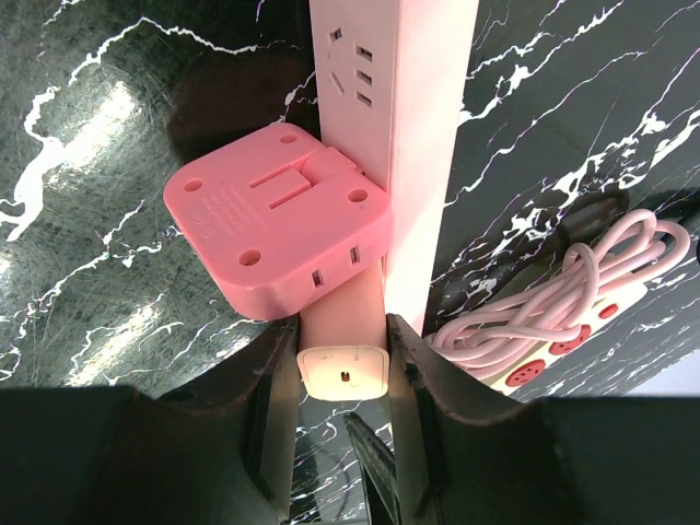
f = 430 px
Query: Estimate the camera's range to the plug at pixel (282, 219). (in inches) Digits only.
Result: 4.8
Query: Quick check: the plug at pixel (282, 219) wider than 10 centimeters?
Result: No.
